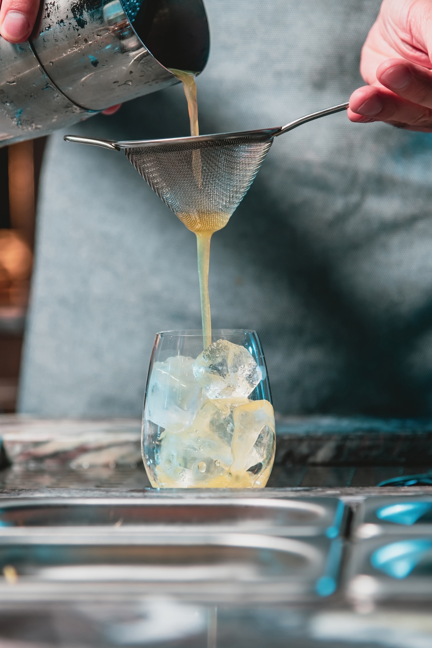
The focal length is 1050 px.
A string stretched from the stemless wine glass located at (x=208, y=411) to the strainer rim located at (x=196, y=139) would measure 0.165 m.
Along its longest axis, the strainer rim measures 0.103 m.
Edge to edge, the stemless wine glass spans 0.089 m.
From the viewpoint of this photo, the stemless wine glass is 0.595 m away.
